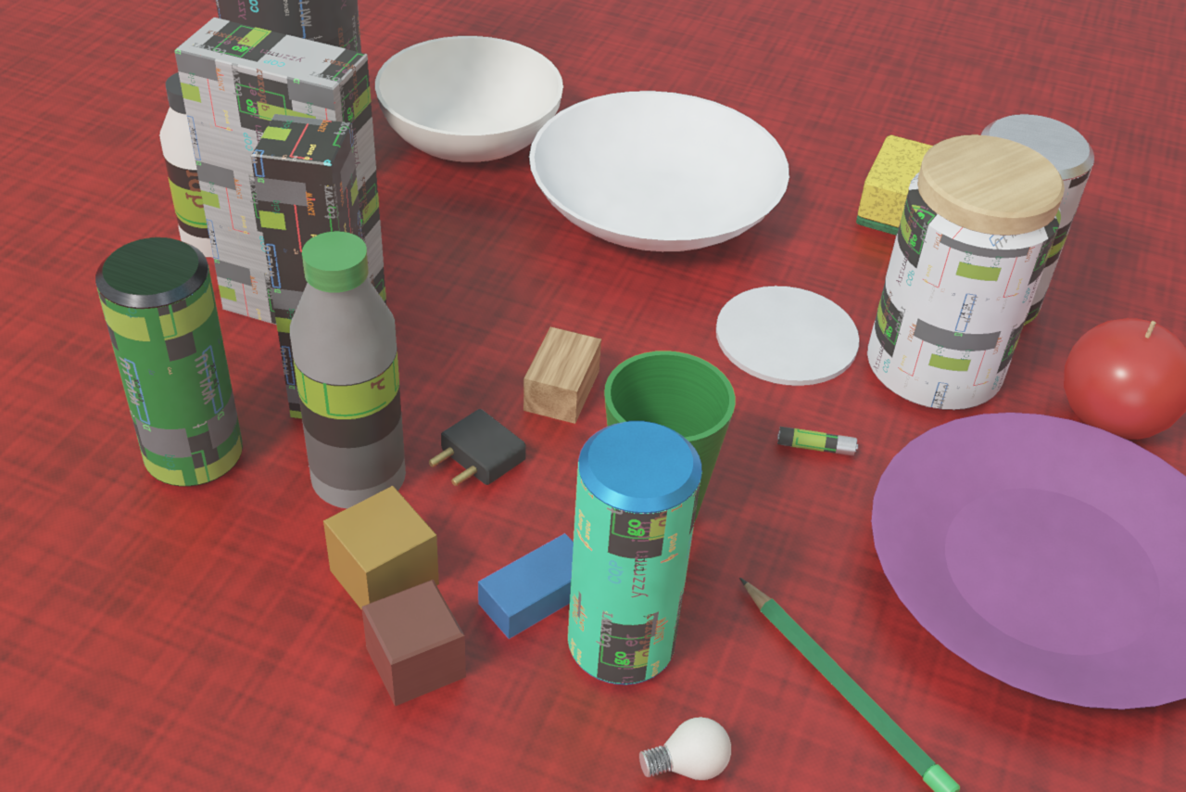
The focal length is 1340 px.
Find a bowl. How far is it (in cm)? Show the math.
Pixel: (659, 170)
Edge pixels: (532, 171), (788, 171)
Size in pixels = 788 − 532 = 256 px
True size ≈ 17.3 cm
Depth = focal length × true size / size in pixels = 1340 × 17.3 / 256 = 90.6 cm
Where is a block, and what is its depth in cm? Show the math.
Pixel: (561, 375)
Edge pixels: (551, 416), (572, 332)
Size in pixels = √((572 − 551)² + (416 − 332)²) = 87 px
True size ≈ 5.3 cm
Depth = focal length × true size / size in pixels = 1340 × 5.3 / 87 = 81.6 cm
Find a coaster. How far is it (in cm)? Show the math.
Pixel: (787, 336)
Edge pixels: (717, 321), (857, 349)
Size in pixels = √((857 − 717)² + (349 − 321)²) = 143 px
True size ≈ 8.8 cm
Depth = focal length × true size / size in pixels = 1340 × 8.8 / 143 = 82.5 cm
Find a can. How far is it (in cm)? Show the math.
Pixel: (631, 549)
Edge pixels: (574, 549), (688, 556)
Size in pixels = √((688 − 574)² + (556 − 549)²) = 114 px
True size ≈ 5.1 cm
Depth = focal length × true size / size in pixels = 1340 × 5.1 / 114 = 59.9 cm
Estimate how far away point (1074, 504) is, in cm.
74.3
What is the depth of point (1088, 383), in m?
0.759
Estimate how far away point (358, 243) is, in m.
0.637
